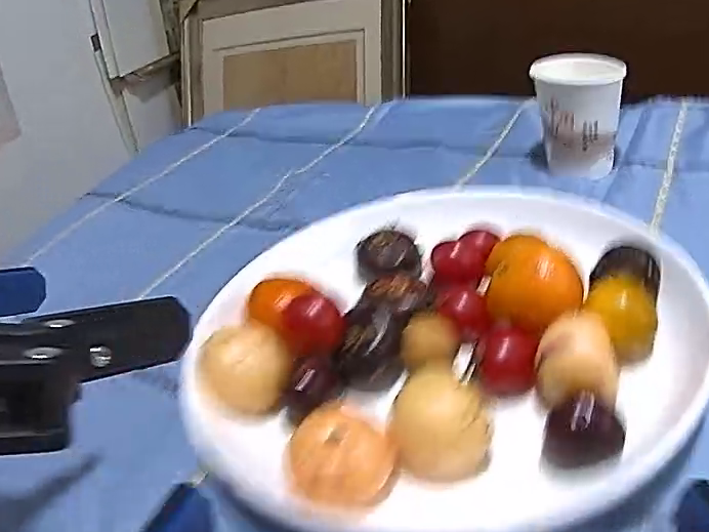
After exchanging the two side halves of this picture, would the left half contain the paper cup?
yes

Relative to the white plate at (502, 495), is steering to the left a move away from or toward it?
away from

